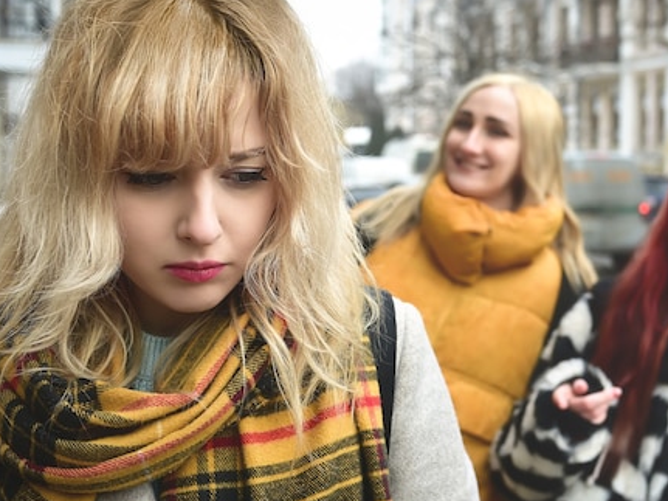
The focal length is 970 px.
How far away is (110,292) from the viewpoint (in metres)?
1.30

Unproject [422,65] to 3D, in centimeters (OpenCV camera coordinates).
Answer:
(108, -224, 1176)

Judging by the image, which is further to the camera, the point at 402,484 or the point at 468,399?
the point at 468,399

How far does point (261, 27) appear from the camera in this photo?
1192 millimetres

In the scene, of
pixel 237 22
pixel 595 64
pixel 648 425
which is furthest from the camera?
pixel 595 64

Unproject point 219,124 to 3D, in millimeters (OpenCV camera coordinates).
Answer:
(-134, -147, 1145)

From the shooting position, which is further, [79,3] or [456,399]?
[456,399]

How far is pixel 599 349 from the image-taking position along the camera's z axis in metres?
2.02

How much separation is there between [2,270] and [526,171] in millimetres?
1544

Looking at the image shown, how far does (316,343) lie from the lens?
4.15ft

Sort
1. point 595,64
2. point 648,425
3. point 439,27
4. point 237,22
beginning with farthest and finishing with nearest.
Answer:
point 595,64 → point 439,27 → point 648,425 → point 237,22

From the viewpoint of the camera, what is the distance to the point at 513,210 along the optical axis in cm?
253

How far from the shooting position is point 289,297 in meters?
1.28

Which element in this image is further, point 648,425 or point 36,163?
point 648,425

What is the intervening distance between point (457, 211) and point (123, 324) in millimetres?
1205

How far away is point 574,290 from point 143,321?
139cm

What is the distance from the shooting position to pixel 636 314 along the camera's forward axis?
2.00 meters

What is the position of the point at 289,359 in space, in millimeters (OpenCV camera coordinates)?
(-57, 139, 1239)

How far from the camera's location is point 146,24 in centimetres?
117

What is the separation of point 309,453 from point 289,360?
0.40ft

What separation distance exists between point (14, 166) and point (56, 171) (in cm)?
11

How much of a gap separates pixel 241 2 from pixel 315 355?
0.46 meters

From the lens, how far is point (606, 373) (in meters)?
1.99
